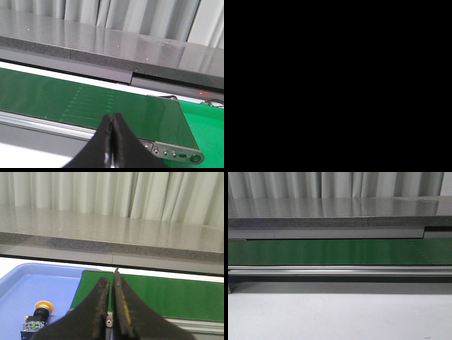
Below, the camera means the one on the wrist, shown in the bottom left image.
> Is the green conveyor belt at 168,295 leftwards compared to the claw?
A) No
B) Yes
A)
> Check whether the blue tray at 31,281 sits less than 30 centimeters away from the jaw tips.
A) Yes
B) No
B)
